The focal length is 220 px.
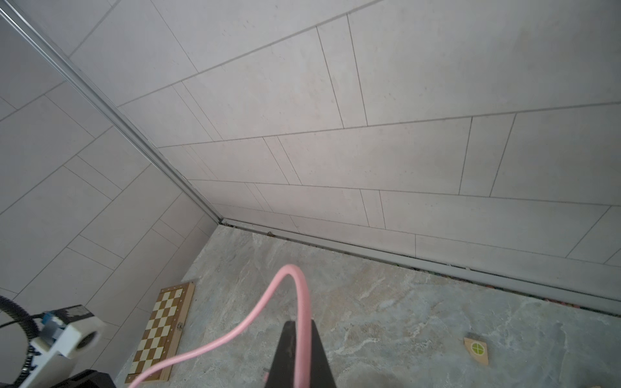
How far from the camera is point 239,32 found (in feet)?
0.963

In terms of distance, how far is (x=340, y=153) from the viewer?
1.266ft

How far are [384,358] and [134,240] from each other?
764mm

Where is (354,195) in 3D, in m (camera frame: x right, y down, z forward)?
(0.117, -0.025, 0.459)

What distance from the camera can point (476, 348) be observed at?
0.364m

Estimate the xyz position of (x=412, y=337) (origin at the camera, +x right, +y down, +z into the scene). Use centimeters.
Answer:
(21.8, 23.0, 41.7)

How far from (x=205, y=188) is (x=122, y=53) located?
41.0cm

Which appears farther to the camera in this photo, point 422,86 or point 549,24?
point 422,86

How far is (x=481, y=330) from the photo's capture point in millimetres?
385

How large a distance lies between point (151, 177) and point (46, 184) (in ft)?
0.753

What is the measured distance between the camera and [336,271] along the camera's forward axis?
558 millimetres

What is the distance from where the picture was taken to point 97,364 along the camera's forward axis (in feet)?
2.134

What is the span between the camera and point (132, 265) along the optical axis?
0.700m

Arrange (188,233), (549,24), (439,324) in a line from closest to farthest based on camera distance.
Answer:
(549,24), (439,324), (188,233)

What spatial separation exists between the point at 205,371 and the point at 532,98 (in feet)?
2.421

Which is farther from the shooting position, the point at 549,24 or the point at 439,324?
the point at 439,324

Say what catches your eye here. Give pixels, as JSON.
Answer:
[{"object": "pink cable", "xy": [302, 302]}]

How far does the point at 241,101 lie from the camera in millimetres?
390
